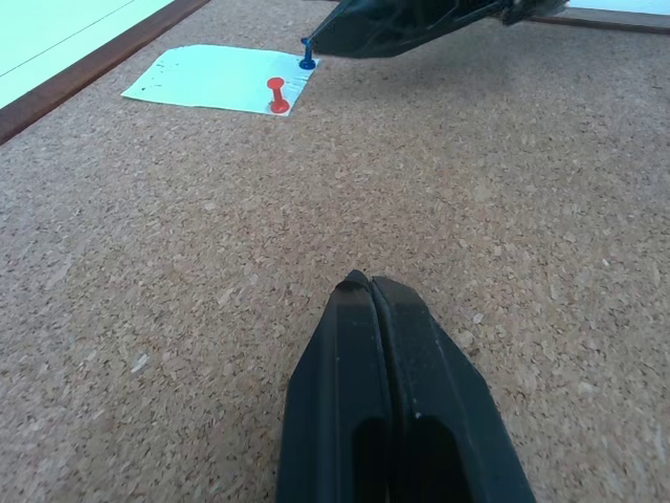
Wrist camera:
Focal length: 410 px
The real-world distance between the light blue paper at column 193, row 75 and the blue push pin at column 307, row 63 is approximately 5.3 cm.
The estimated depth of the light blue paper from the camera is 18.7 cm.
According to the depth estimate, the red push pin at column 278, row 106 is 16.6 cm from the camera.
